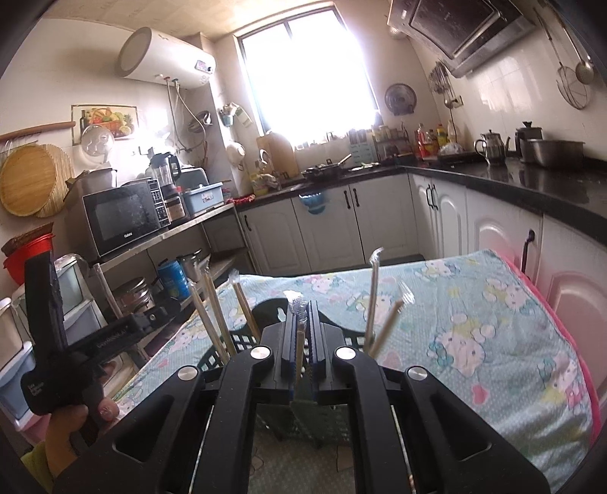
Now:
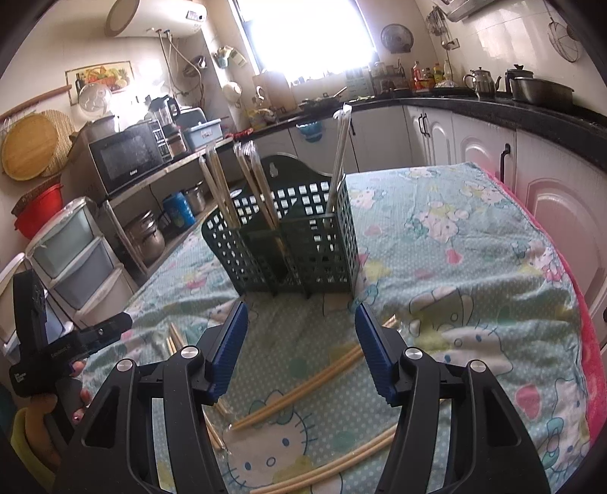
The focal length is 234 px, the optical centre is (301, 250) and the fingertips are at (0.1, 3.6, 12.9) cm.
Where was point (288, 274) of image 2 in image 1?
[297, 429]
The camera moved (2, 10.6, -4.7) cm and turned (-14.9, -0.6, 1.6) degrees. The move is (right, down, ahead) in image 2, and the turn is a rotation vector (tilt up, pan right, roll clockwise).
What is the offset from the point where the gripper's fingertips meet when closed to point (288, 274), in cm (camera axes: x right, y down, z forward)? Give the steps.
Match in image 1: (297, 429)
Lens distortion: too large to triangulate
Depth by eye ~ 28.7 cm
Right of the camera = (x - centre x) * depth / focal length = (288 - 301) * 28.7 / 234 = -1.6 cm
Down from the camera = (y - centre y) * depth / focal length = (274 - 250) * 28.7 / 234 = 2.9 cm
From the fingertips = (right, down, depth) - fingertips = (-1.6, 2.9, 28.7) - (0.1, 3.6, 12.9) = (-1.7, -0.7, 15.8) cm
If I closed now, would that point be between the fingertips? no
